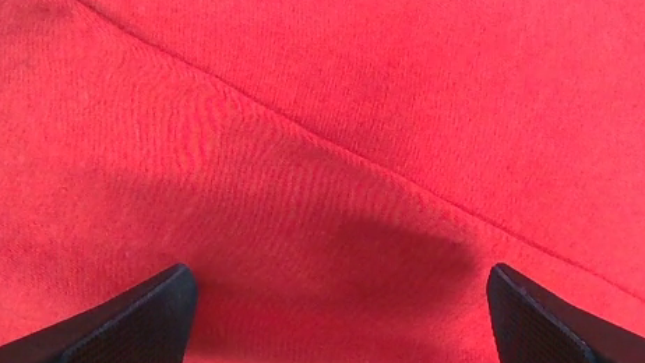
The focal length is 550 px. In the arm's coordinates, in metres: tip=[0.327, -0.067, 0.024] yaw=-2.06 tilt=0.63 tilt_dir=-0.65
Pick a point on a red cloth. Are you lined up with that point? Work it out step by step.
Red cloth: pixel (334, 90)
Going straight down, the gripper lands at: (335, 268)
Offset right in the picture ≈ 0.001 m
Offset up in the picture ≈ 0.050 m
Picture right, in the arm's axes = (cos(yaw), sin(yaw)) = (cos(-2.06), sin(-2.06)) = (-0.470, -0.883)
Picture up, in the arm's axes = (-sin(yaw), cos(yaw)) = (0.883, -0.470)
Move = offset right × picture right + offset up × picture up = 0.001 × (-0.470, -0.883) + 0.050 × (0.883, -0.470) = (0.044, -0.024) m
Target = tip + move = (0.327, -0.067) + (0.044, -0.024) = (0.371, -0.091) m
Distance to move = √(0.044² + (-0.024)²) = 0.050 m
Lined up (within 0.02 m)? 0.050 ≥ 0.02, so no
